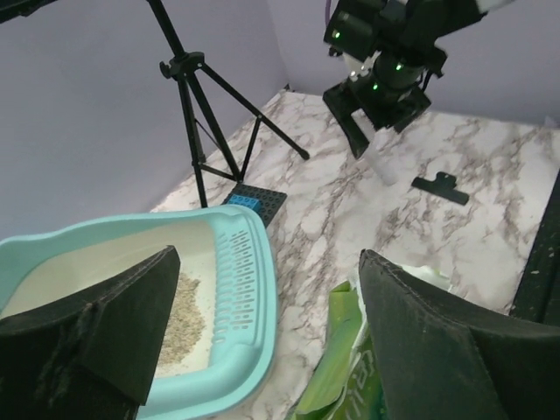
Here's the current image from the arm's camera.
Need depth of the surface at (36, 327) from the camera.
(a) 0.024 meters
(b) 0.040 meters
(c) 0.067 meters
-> c
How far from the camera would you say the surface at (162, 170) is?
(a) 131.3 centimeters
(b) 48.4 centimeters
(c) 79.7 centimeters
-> c
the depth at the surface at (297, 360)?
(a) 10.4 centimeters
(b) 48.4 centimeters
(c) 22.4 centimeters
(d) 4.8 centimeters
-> b
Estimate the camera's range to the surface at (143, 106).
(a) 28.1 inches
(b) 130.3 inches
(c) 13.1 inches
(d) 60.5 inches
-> a
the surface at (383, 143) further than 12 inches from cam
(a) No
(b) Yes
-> b
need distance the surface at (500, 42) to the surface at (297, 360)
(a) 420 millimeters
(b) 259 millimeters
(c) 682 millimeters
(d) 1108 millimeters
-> c
